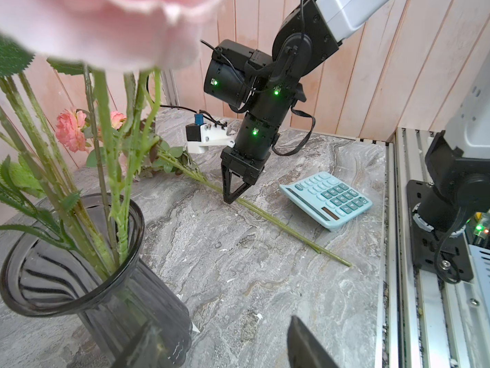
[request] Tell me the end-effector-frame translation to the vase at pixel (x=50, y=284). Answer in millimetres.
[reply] left 128 millimetres; down 44 millimetres; forward 64 millimetres
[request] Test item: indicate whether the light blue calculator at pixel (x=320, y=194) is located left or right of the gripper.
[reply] right
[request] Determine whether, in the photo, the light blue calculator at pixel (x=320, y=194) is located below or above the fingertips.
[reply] above
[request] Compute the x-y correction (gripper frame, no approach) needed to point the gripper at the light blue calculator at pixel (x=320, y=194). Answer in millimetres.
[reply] right 188 millimetres; down 106 millimetres
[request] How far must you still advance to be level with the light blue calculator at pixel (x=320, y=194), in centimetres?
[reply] 33.0 centimetres
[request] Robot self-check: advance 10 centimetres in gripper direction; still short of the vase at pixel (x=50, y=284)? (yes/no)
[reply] no
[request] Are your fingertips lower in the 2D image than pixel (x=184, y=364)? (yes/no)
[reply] no
